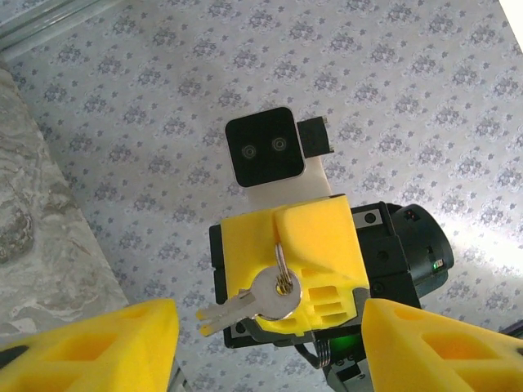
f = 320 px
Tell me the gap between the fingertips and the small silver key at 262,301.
0.6 centimetres.
